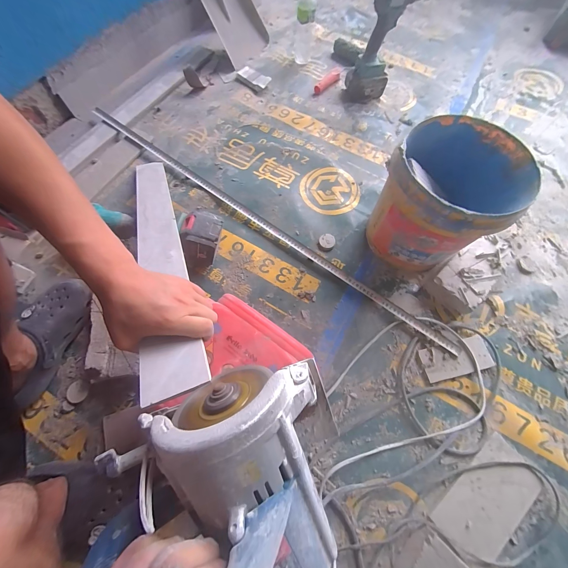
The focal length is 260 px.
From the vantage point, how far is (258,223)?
0.663 metres

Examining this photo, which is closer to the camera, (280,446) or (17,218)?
(280,446)

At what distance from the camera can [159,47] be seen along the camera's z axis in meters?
0.856

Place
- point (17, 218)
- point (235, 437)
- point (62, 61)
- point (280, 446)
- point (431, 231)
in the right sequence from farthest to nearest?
point (62, 61) > point (17, 218) > point (431, 231) > point (280, 446) > point (235, 437)

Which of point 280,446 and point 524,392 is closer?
point 280,446

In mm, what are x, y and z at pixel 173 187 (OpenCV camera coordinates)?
(-301, -262, 699)

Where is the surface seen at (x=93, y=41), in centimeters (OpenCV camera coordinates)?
(-55.6, -70.7, 74.8)

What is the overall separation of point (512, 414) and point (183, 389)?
635 mm

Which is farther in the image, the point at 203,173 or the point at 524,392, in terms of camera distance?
the point at 203,173

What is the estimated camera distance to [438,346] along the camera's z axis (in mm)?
556

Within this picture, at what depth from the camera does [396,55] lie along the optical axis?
3.129ft

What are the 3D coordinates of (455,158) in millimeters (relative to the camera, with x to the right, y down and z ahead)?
(362, -264, 541)

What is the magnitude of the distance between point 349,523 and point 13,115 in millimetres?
713

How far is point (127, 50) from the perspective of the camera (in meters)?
0.804

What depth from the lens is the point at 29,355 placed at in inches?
17.83

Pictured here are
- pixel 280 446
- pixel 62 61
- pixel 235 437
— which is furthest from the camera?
pixel 62 61

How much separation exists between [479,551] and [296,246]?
64.6 centimetres

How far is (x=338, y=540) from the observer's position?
1.438ft

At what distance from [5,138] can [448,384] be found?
746mm

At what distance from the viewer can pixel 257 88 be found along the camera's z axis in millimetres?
848

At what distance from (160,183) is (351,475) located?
0.735 metres

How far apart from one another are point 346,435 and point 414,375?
19.0 cm

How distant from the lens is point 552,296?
61.1cm
